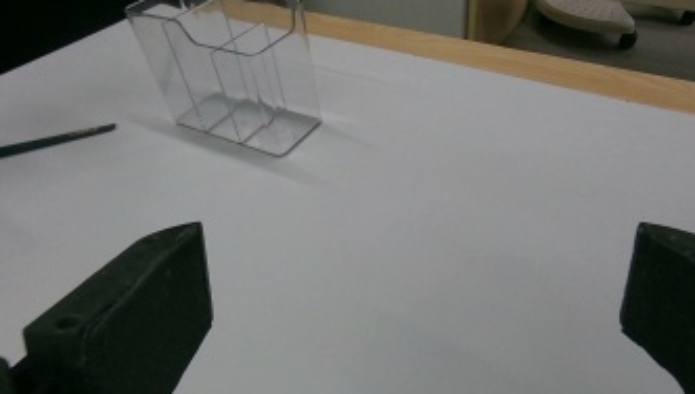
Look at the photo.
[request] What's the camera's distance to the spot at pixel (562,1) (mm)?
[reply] ~1717 mm
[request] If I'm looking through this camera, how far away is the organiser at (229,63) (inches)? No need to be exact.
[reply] ~13 in
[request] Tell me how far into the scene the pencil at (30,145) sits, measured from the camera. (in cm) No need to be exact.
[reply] ~41 cm
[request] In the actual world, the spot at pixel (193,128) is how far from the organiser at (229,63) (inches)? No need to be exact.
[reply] ~4 in
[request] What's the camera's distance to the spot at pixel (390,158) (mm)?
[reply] ~344 mm
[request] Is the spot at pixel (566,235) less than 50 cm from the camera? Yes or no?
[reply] yes
